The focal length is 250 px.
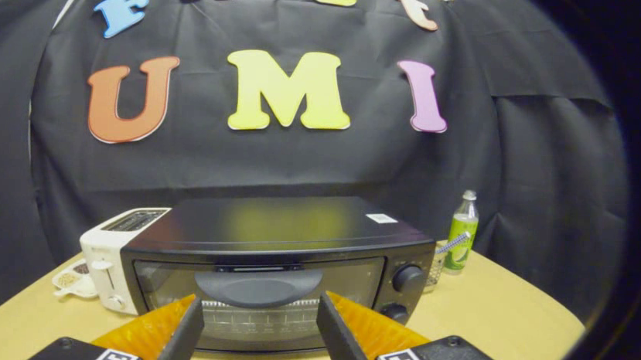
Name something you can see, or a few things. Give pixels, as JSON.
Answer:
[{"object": "table", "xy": [479, 314]}, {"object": "small clear jar", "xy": [434, 268]}]

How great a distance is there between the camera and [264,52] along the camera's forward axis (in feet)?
2.189

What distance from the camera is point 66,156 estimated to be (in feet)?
1.478

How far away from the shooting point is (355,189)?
68.1 centimetres

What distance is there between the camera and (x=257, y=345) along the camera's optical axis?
7.67 inches

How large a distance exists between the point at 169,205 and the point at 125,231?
313 mm

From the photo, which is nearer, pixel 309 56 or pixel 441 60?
pixel 309 56

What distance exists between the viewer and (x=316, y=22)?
736 millimetres

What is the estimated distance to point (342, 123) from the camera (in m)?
0.694

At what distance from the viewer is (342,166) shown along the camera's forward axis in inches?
26.56

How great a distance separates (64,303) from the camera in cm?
19.9

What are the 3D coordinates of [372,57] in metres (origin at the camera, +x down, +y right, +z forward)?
(-0.480, 0.201, 0.767)

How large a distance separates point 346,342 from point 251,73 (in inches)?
28.85

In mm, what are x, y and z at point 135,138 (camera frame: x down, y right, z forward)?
(-143, -472, 531)

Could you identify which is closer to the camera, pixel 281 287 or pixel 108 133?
pixel 281 287

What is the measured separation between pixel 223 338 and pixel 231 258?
0.109 m

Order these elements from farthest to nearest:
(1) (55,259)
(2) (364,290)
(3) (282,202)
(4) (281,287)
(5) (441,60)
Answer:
(5) (441,60) → (1) (55,259) → (3) (282,202) → (2) (364,290) → (4) (281,287)

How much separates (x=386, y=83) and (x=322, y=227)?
68.6 centimetres
